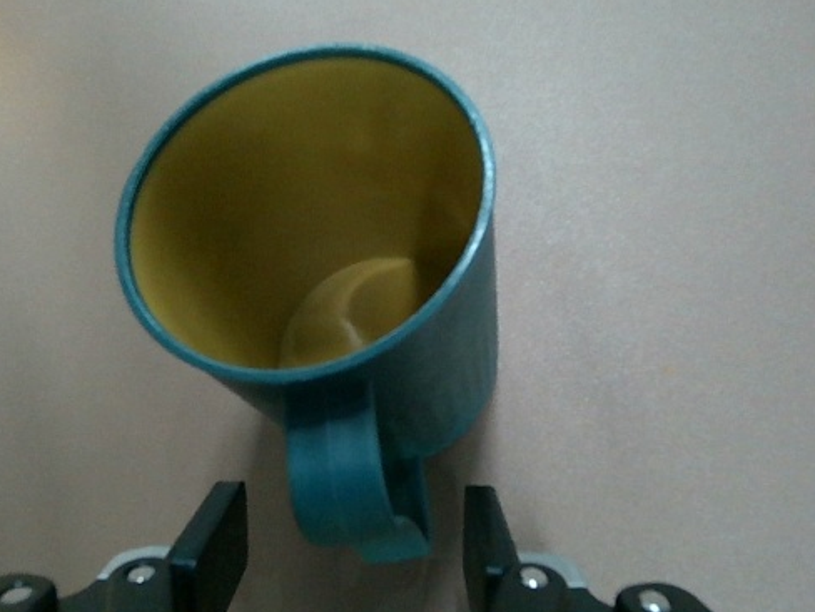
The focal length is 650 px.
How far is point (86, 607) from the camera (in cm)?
11.2
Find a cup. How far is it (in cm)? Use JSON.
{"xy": [306, 228], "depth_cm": 19.2}
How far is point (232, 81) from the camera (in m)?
0.15
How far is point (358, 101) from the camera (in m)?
0.15
